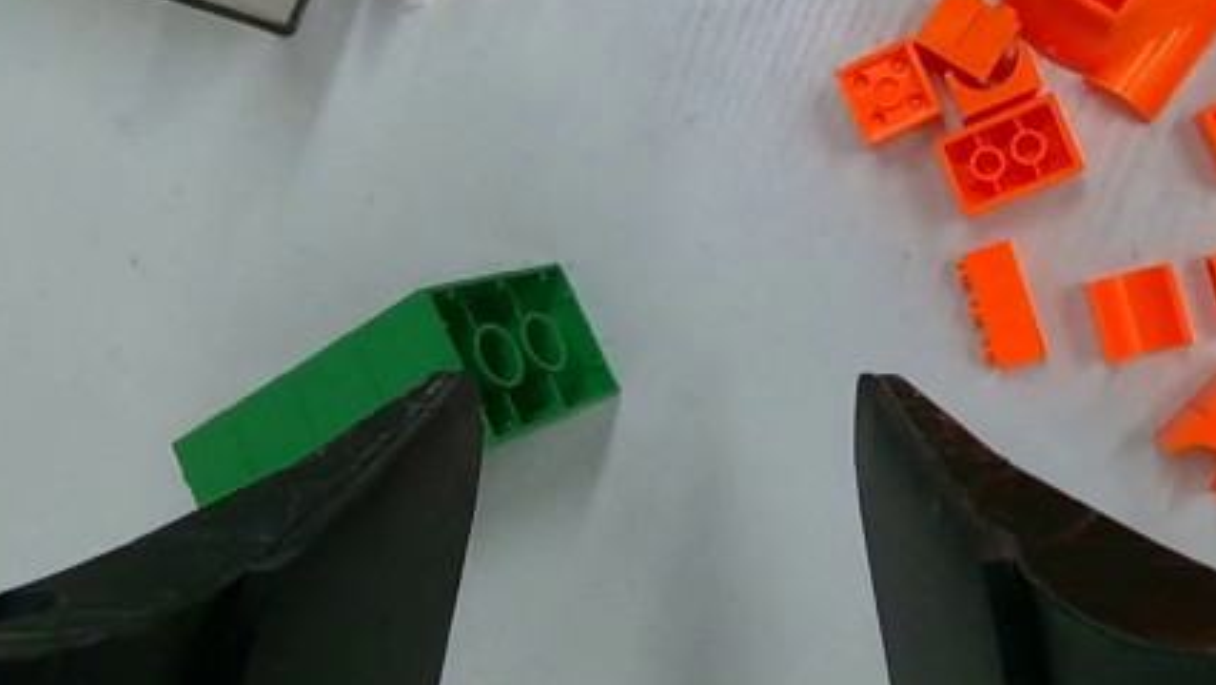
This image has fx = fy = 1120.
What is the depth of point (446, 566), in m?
0.14
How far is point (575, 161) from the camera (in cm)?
24.2
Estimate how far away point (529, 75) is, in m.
0.24
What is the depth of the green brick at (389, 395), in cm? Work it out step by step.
Real size: about 8.7 cm
Opposite edges: (187, 476), (582, 318)
Apparent size = sqrt((582 - 187)^2 + (476 - 318)^2) = 425 px
Distance from the camera = focal length * real size / apparent size = 1120 * 8.7 / 425 = 22.9 cm
